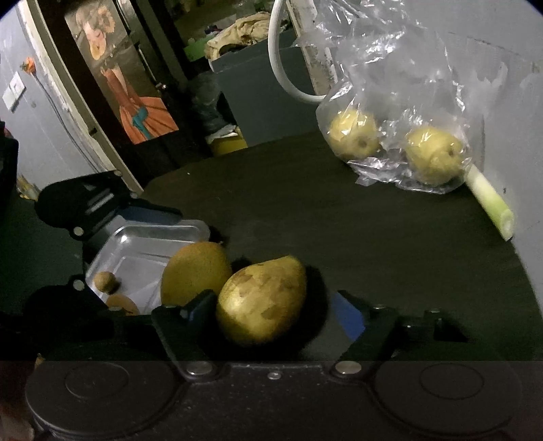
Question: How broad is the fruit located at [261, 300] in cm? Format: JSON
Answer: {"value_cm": 6}

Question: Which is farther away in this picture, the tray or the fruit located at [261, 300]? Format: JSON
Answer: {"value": "tray"}

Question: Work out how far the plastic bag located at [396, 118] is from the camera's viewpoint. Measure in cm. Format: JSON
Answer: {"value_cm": 19}

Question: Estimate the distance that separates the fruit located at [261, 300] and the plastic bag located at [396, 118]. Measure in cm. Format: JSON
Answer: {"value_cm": 19}

